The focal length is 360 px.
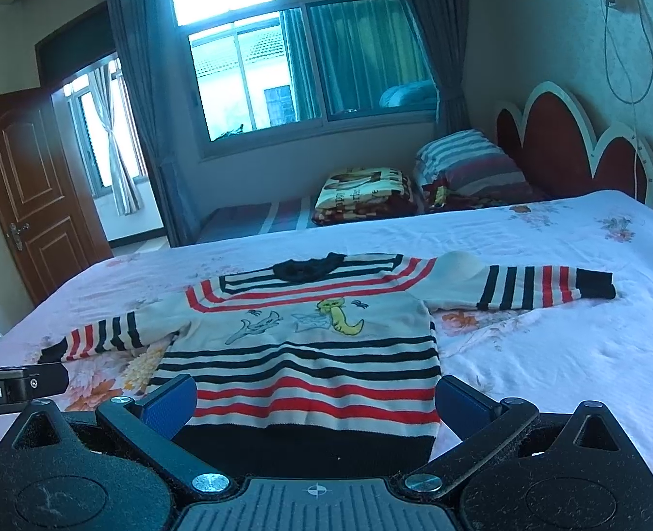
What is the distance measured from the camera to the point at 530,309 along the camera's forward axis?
1.722 feet

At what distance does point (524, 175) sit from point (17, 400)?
2291mm

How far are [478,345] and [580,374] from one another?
0.16 m

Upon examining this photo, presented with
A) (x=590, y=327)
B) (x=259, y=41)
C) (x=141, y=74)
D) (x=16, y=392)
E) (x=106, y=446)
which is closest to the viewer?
(x=106, y=446)

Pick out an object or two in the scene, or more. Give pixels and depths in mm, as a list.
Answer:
- small knitted sweater [303,344]: 552 mm

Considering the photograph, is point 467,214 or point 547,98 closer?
point 467,214

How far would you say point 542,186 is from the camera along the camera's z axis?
1.70 meters

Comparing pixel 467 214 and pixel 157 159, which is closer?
pixel 467 214

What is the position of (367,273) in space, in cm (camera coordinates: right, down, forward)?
(8.1, 1.6, 71.3)

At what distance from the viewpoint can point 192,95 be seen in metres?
2.15

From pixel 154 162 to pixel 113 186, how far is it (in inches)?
85.07

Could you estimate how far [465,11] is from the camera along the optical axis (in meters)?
1.81

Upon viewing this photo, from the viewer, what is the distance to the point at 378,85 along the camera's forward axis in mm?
2394

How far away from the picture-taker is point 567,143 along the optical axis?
1.38 metres

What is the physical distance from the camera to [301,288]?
71.3 centimetres

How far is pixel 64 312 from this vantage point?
0.77 metres

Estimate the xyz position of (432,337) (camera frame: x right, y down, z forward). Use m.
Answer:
(0.158, 0.104, 0.512)

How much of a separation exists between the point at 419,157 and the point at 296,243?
148.7 cm
